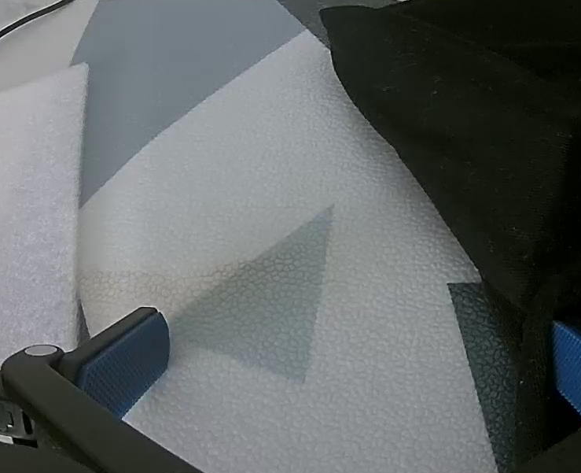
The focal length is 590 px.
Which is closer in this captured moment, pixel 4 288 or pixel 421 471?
pixel 421 471

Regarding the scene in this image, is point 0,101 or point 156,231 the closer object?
point 156,231

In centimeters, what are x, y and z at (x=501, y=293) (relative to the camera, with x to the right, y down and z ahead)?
(5.7, 1.6, 15.1)

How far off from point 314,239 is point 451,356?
0.054 meters

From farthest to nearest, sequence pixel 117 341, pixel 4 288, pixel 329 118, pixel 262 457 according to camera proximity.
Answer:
pixel 329 118
pixel 4 288
pixel 262 457
pixel 117 341

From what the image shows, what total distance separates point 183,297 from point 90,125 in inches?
3.33

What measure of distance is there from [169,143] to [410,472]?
134 millimetres

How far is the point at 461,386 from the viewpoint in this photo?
0.489 ft

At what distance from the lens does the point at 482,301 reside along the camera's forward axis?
0.162 m

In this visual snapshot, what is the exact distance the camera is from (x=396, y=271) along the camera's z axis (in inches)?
6.66

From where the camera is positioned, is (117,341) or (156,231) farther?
(156,231)

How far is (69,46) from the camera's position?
24.0cm

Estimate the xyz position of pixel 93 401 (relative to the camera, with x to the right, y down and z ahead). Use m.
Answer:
(-0.031, 0.026, 0.085)

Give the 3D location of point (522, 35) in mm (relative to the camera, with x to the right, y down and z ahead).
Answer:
(94, -81, 216)

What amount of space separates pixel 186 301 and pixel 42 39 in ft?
0.518

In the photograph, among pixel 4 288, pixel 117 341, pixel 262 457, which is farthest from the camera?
pixel 4 288

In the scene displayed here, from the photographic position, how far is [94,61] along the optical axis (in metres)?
0.231

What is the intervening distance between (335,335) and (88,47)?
0.168 metres

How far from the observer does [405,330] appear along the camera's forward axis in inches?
6.27

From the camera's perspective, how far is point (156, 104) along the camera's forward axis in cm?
21.3

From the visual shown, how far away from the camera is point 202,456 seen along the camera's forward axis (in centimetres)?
14.3

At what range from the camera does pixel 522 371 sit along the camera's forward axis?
13.3 centimetres

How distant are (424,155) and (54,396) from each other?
130 mm
